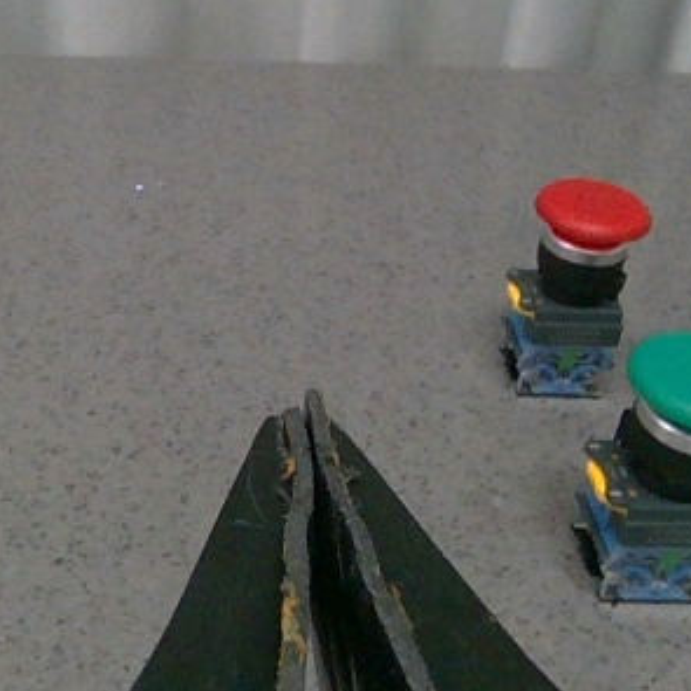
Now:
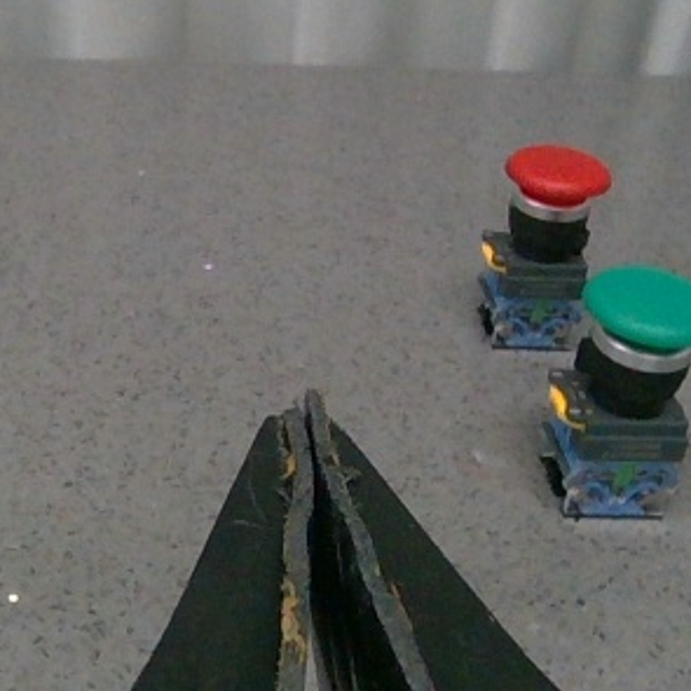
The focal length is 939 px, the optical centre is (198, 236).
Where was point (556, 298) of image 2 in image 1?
[588, 344]
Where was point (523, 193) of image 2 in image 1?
[554, 233]
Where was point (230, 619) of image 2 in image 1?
on the gripper
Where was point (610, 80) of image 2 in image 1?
[633, 79]
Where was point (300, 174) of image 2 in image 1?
[309, 189]
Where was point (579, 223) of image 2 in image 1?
[615, 267]
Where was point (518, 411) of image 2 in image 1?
[547, 471]
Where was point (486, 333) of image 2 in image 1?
[510, 378]
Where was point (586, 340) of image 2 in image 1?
[629, 413]
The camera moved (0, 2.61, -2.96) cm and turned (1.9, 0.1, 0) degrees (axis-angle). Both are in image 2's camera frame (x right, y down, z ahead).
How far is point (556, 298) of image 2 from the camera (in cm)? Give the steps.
In image 1: (588, 344)
Lens distortion: small
Without the rotation = (588, 344) rotated by (-1.9, -0.1, 0) degrees = (588, 376)
Parallax in y = 376 - 298 = 78 px
Pixels from centre = 376 - 236 = 140 px
Depth = (focal length * move down - pixels from centre * move ahead) / parallax = (939 * 2.61 - 140 * (-2.96)) / 78 = (2450.79 - (-414.4)) / 78 = 2865.19 / 78 = 36.7 cm
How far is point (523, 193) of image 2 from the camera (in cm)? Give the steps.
In image 1: (554, 233)
Lens distortion: small
Without the rotation = (554, 233) rotated by (-1.9, -0.1, 0) degrees = (552, 264)
Parallax in y = 264 - 193 = 71 px
Pixels from centre = 264 - 236 = 28 px
Depth = (focal length * move down - pixels from centre * move ahead) / parallax = (939 * 2.61 - 28 * (-2.96)) / 71 = (2450.79 - (-82.88)) / 71 = 2533.67 / 71 = 35.7 cm
